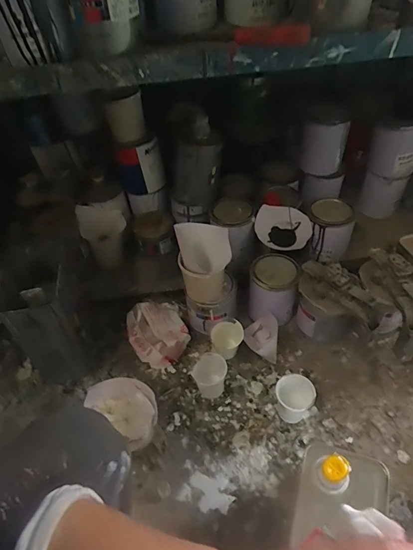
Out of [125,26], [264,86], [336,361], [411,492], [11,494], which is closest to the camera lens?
[11,494]

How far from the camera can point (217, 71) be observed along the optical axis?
0.552 meters

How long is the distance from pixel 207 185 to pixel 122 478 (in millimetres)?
621

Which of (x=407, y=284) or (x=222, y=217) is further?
(x=222, y=217)

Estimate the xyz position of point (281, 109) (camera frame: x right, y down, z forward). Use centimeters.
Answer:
(18.9, -42.0, 95.4)

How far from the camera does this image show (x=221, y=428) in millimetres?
710

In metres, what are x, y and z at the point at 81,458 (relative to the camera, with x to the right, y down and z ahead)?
(-0.120, 0.176, 0.362)

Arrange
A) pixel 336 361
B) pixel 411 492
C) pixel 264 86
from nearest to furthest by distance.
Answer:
pixel 411 492 → pixel 336 361 → pixel 264 86

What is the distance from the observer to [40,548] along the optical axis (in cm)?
25.7

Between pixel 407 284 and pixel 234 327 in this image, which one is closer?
pixel 407 284

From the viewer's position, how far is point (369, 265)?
2.558ft

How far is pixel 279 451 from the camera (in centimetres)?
67.8

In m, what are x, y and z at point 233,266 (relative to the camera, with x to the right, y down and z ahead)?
(0.065, -0.020, 0.895)

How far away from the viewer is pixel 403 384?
2.496ft

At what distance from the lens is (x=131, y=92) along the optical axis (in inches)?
30.34

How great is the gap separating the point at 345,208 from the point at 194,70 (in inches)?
19.07

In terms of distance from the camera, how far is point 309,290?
74.5 cm

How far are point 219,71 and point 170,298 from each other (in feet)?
1.731

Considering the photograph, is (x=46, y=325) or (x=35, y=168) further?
(x=35, y=168)

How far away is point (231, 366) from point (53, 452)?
1.591ft

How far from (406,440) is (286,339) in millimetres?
287

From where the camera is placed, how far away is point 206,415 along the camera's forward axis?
0.732 metres

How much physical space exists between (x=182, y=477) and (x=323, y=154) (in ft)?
2.473
